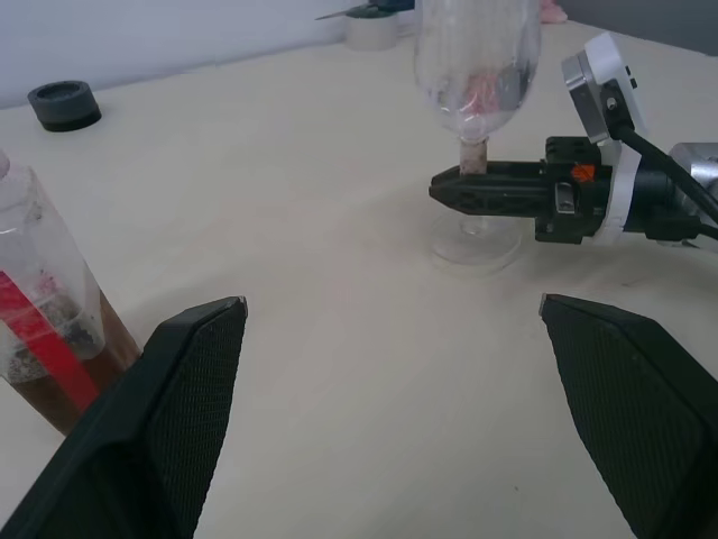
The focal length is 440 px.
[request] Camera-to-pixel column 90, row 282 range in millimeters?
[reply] Looks like 212mm.
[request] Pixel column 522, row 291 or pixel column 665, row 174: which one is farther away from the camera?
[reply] Pixel column 522, row 291, I'd say.
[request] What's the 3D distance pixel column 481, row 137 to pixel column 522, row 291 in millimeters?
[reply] That's roughly 106mm.
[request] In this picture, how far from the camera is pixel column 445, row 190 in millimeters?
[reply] It's 274mm away.
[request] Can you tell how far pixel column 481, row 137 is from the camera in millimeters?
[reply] Maybe 241mm.
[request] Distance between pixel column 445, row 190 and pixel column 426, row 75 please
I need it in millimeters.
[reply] Straight line: 71mm.
